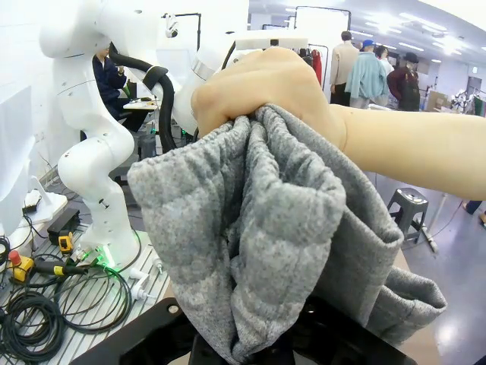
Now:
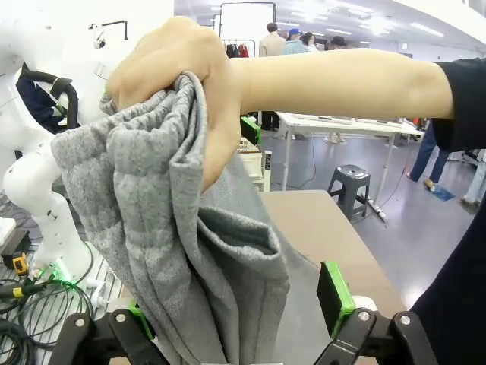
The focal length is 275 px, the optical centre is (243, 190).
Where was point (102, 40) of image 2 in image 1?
[175, 30]
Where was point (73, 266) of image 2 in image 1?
[119, 254]
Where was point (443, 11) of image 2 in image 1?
out of view
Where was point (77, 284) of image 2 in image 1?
[120, 273]
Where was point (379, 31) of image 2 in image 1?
[451, 51]
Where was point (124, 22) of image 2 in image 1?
[198, 15]
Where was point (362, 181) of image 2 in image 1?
[420, 207]
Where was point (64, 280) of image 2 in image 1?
[107, 266]
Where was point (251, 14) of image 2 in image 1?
[326, 19]
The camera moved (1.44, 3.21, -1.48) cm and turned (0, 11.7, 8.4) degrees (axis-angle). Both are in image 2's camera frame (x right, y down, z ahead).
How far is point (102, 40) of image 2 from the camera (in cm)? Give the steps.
In image 1: (175, 30)
Lens distortion: too large to triangulate
Depth ≈ 199.8 cm
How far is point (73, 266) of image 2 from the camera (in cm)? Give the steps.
In image 1: (119, 254)
Lens distortion: too large to triangulate
Depth ≈ 68.4 cm
